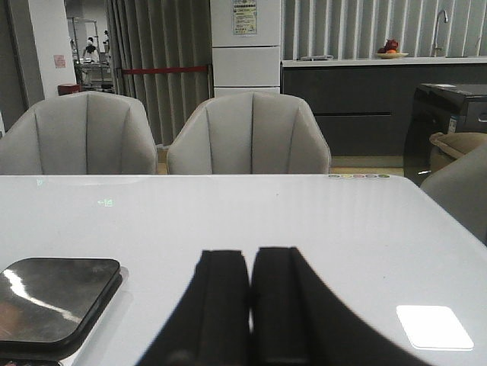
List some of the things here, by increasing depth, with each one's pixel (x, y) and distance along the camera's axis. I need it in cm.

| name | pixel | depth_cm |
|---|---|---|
| white square sheet | [426, 327] | 39.8 |
| beige upholstered chair | [459, 187] | 74.6 |
| beige upholstered chair | [254, 132] | 118.7 |
| beige upholstered chair | [89, 132] | 121.2 |
| brown cushion | [448, 148] | 151.8 |

